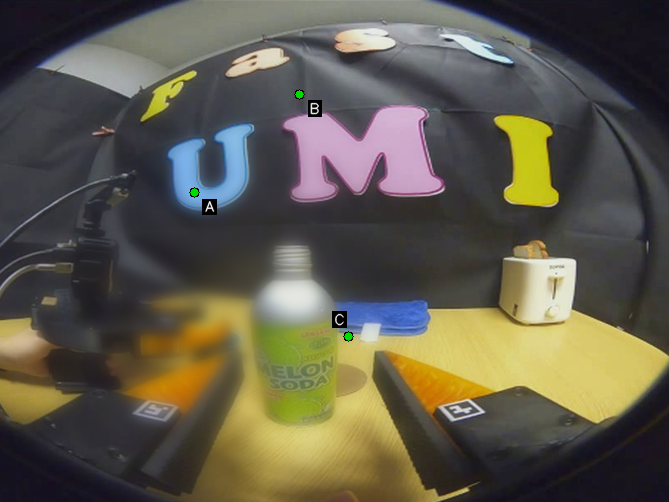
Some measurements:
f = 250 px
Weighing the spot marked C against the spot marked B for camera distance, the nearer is the spot marked C.
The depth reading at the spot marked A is 0.611 meters.
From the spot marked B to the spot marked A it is 0.425 meters.
